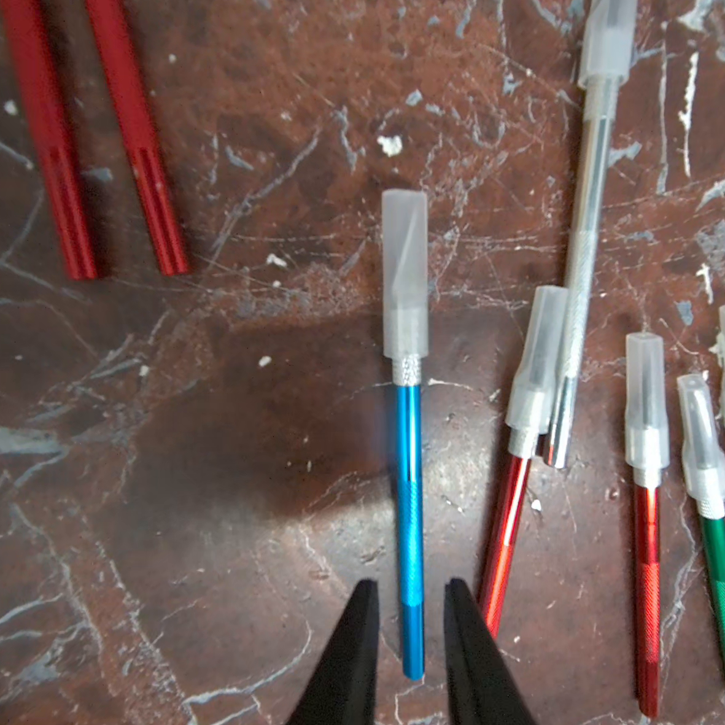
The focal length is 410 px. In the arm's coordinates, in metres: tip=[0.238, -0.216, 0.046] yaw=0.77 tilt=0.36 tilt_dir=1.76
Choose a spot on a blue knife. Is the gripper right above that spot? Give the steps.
Blue knife: at (408, 509)
Going straight down, the gripper lands at: (386, 517)
Gap right in the picture ≈ 0.005 m
Gap up in the picture ≈ 0.006 m
Picture right, in the arm's axes = (cos(yaw), sin(yaw)) = (cos(0.77), sin(0.77)) = (0.718, 0.696)
Picture up, in the arm's axes = (-sin(yaw), cos(yaw)) = (-0.696, 0.718)
Move = gap right × picture right + gap up × picture up = 0.005 × (0.718, 0.696) + 0.006 × (-0.696, 0.718) = (-0.001, 0.008) m
Target = tip + move = (0.238, -0.216) + (-0.001, 0.008) = (0.237, -0.208) m
Distance to move = √((-0.001)² + 0.008²) = 0.008 m
Lined up (within 0.02 m)? 0.008 < 0.02, so yes
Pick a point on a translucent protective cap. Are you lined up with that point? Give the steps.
Translucent protective cap: at (404, 273)
Going straight down, the gripper lands at: (386, 517)
Gap right in the picture ≈ 0.003 m
Gap up in the picture ≈ 0.071 m
Picture right, in the arm's axes = (cos(yaw), sin(yaw)) = (cos(0.77), sin(0.77)) = (0.718, 0.696)
Picture up, in the arm's axes = (-sin(yaw), cos(yaw)) = (-0.696, 0.718)
Move = gap right × picture right + gap up × picture up = 0.003 × (0.718, 0.696) + 0.071 × (-0.696, 0.718) = (-0.047, 0.053) m
Target = tip + move = (0.238, -0.216) + (-0.047, 0.053) = (0.191, -0.163) m
Distance to move = √((-0.047)² + 0.053²) = 0.071 m
Lined up (within 0.02 m)? 0.071 ≥ 0.02, so no
